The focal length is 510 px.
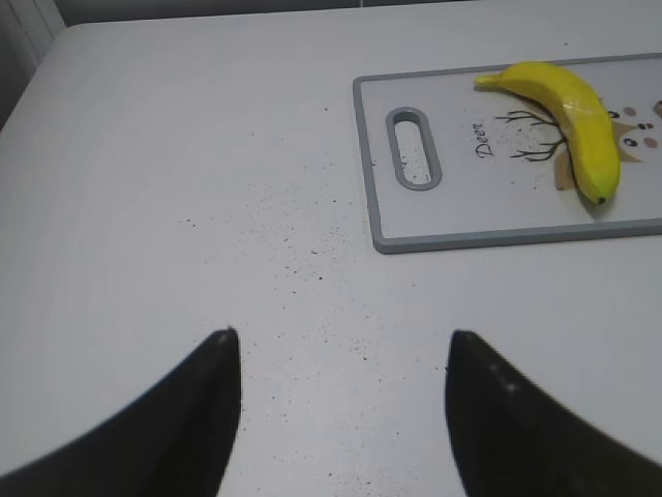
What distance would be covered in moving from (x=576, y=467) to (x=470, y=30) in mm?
606

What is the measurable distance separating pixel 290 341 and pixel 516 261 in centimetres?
18.4

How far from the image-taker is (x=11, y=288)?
400mm

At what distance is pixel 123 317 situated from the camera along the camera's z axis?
380mm

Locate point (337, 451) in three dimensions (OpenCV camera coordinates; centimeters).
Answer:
(0.2, 13.4, 31.4)

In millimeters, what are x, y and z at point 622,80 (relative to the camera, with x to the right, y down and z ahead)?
(291, -155, 518)

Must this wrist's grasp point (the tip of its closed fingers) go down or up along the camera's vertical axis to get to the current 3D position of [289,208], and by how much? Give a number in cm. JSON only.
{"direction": "up", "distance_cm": 5.4}

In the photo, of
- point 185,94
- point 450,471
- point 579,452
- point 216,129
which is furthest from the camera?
point 185,94

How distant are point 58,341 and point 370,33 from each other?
460mm

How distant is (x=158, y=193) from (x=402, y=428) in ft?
0.95

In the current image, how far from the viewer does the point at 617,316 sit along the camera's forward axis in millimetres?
362

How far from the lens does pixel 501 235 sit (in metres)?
0.40

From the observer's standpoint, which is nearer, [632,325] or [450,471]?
[450,471]

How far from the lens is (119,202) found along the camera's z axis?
453mm

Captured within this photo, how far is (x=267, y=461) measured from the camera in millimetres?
313

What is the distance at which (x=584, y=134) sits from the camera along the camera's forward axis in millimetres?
431

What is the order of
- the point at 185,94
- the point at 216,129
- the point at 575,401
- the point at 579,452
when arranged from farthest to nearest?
the point at 185,94 → the point at 216,129 → the point at 575,401 → the point at 579,452

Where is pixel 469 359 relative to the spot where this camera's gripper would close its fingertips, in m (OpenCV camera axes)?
(0.025, -0.007, -0.017)

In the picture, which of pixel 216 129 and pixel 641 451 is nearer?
pixel 641 451

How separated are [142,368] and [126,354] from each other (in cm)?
1.7

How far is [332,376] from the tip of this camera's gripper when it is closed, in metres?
0.23

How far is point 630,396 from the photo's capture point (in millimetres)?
327

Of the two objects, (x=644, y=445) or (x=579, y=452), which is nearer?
(x=579, y=452)

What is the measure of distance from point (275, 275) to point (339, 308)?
58 millimetres

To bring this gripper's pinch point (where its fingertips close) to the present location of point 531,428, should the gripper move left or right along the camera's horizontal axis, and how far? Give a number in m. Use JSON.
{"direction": "right", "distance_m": 0.028}

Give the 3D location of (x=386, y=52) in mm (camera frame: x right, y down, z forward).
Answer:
(59, -205, 577)

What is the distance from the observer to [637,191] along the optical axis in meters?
0.43
